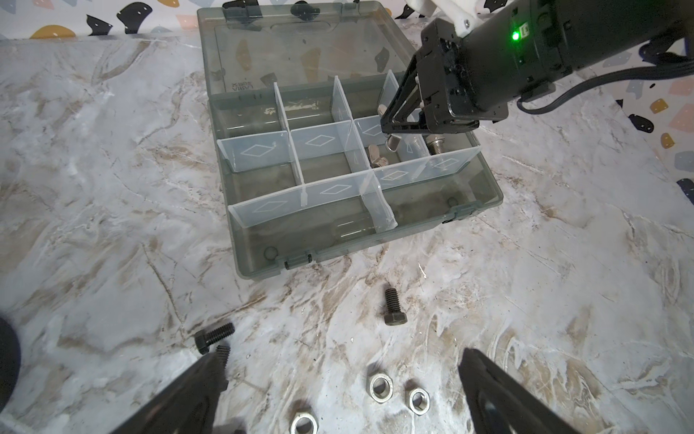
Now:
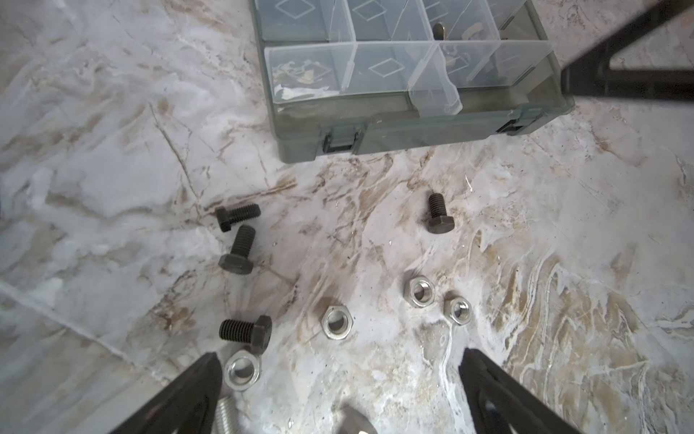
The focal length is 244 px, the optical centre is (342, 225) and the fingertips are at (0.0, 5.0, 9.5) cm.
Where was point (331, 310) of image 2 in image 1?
[298, 416]
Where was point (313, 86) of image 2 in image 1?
[276, 211]
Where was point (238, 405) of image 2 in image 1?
out of view
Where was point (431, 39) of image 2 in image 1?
[368, 168]
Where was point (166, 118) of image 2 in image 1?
[155, 254]
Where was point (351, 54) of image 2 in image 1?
[302, 191]
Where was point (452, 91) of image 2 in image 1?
[388, 210]
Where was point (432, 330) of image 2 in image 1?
[395, 421]
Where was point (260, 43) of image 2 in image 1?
[229, 182]
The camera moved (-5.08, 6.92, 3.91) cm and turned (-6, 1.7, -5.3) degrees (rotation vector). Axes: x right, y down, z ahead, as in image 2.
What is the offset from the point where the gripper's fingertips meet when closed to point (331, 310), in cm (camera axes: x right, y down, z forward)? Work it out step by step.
Match in image 1: (298, 416)
Lens distortion: small, but non-square pixels can throw off triangulation
Estimated depth ≈ 19.0 cm
Right of the camera ≈ -0.9 cm
Down from the camera ≈ 6.2 cm
From the fingertips = (right, down, depth) - fingertips = (-0.9, 6.2, 19.0) - (0.0, 5.0, 9.5) = (-0.9, 1.2, 9.5) cm
Would closing now pinch that exact spot? no
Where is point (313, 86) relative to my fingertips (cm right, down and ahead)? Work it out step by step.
Match in image 1: (276, 211)
Lens distortion: small, but non-square pixels can throw off triangulation
Estimated depth ≈ 22.2 cm
Right of the camera ≈ -2.6 cm
Down from the camera ≈ -11.8 cm
From the fingertips = (right, down, depth) - fingertips = (-2.6, -11.8, 22.2) - (0.0, 5.0, 9.5) = (-2.6, -16.8, 12.7) cm
Would closing now pinch that exact spot? no
